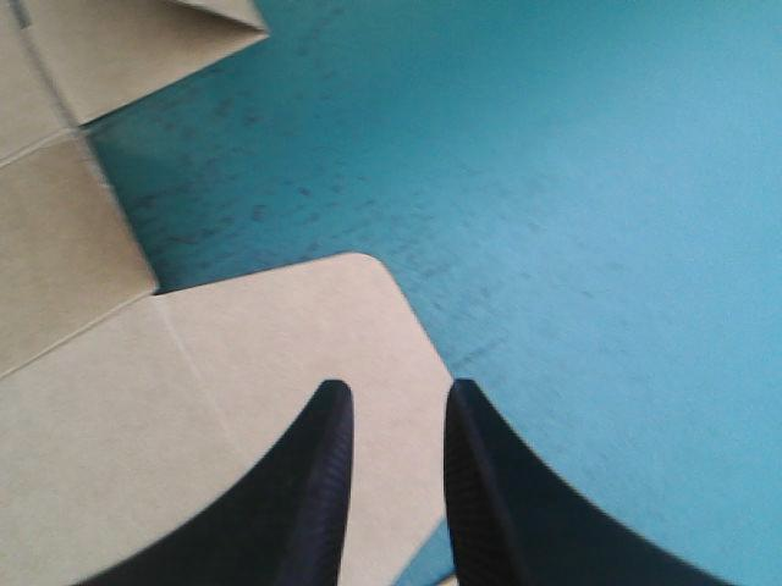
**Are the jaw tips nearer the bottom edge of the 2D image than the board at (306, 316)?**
yes

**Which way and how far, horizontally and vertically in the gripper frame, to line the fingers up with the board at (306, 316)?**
left 4.3 cm, down 5.7 cm

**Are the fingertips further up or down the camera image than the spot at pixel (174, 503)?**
up

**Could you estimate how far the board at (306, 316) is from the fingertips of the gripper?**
roughly 18.2 cm

